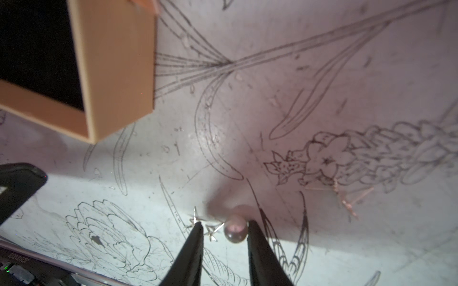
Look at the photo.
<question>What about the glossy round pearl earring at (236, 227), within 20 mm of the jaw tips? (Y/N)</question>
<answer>Y</answer>
